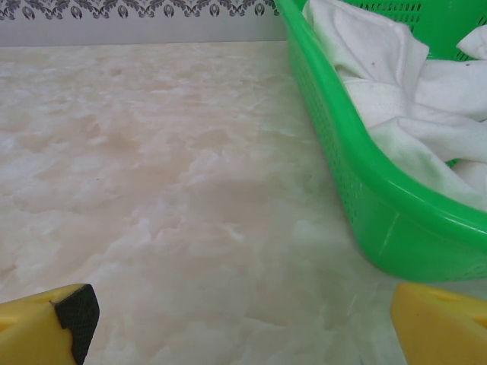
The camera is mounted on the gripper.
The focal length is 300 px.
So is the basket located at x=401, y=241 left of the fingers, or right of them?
Going by the photo, right.
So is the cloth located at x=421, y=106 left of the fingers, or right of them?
Going by the photo, right.
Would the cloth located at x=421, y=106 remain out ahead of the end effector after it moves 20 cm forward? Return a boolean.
False
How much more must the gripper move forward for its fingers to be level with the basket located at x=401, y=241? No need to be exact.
0.05 m.
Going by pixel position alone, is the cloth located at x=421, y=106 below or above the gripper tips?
In the frame, the cloth located at x=421, y=106 is above the gripper tips.
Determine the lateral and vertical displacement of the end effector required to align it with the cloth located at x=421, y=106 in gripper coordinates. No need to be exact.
The gripper should go 0.11 m to the right and 0.04 m up.
